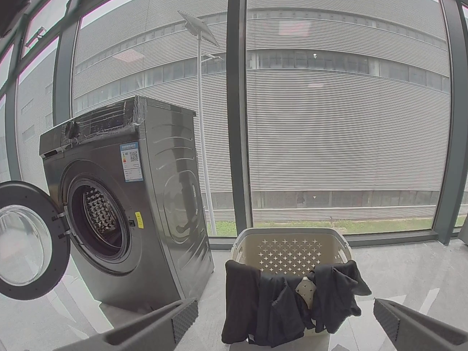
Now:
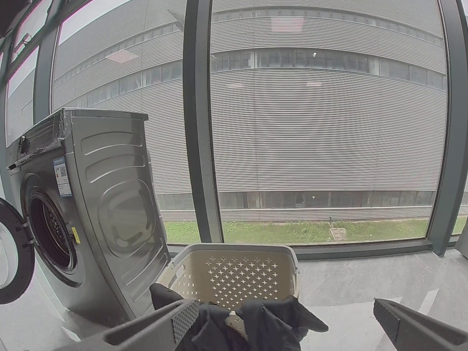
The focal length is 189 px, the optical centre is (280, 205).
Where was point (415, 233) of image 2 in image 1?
[422, 224]
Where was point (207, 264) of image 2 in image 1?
[258, 247]
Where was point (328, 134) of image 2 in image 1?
[351, 136]
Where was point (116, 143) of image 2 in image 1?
[175, 135]
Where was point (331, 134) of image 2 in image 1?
[354, 137]
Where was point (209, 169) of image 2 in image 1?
[246, 165]
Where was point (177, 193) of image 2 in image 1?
[211, 187]
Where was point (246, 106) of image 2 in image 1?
[280, 109]
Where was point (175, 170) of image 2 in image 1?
[211, 165]
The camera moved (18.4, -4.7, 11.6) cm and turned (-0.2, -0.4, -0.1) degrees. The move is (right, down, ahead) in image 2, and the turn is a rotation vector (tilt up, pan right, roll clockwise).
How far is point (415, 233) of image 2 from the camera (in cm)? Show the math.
In image 1: (422, 224)
Lens distortion: too large to triangulate
Estimated depth ~ 116.9 cm
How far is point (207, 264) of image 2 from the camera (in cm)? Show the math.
In image 1: (258, 247)
Lens distortion: too large to triangulate
Estimated depth ~ 64.6 cm
